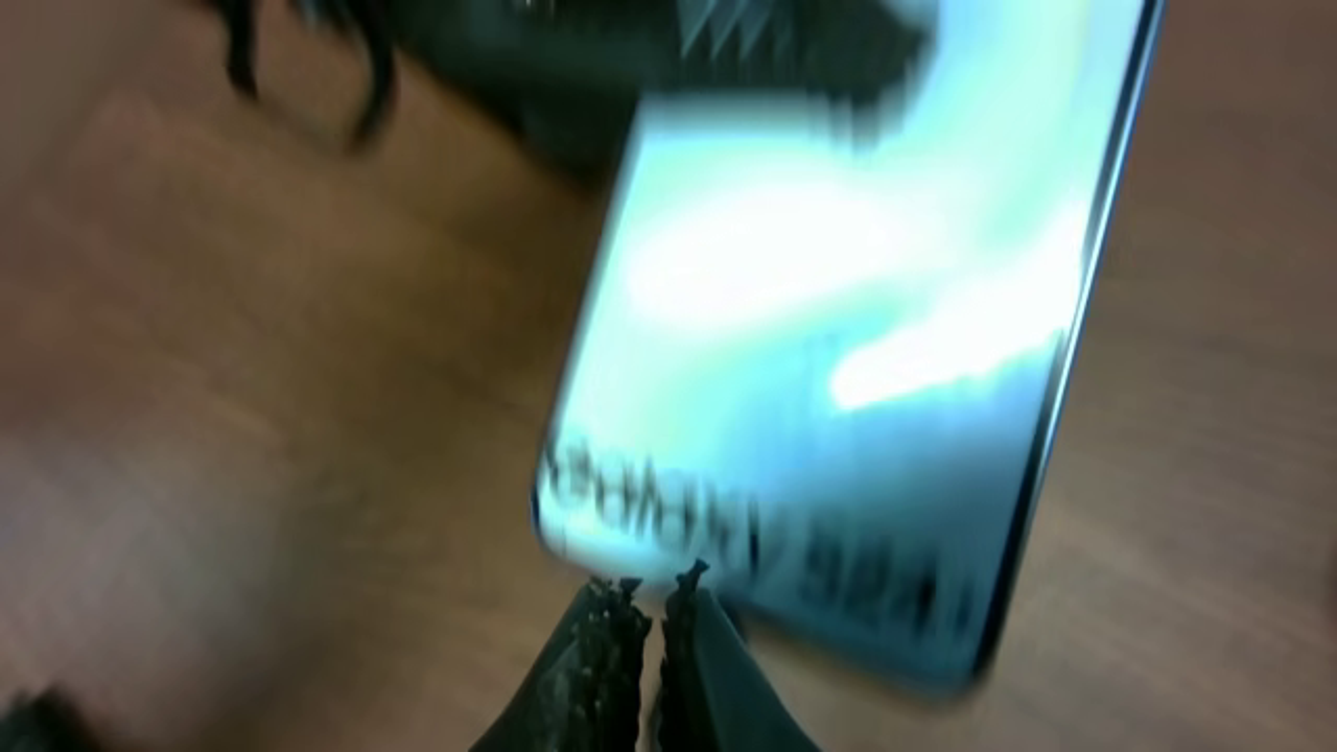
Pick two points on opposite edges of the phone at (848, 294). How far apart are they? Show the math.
Actual size ≈ 6.9 cm
Opposite edges: (606, 230), (1072, 355)
Apparent size = √((1072 − 606)² + (355 − 230)²) = 482 px
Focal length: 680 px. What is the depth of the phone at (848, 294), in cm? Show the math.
Distance from the camera = focal length × actual size / apparent size = 680 × 6.9 / 482 = 9.7 cm
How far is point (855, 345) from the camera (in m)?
0.095
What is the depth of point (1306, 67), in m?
0.296
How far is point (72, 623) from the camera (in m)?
0.435
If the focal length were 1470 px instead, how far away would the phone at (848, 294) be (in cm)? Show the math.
Distance from the camera = focal length × actual size / apparent size = 1470 × 6.9 / 482 = 21.0 cm
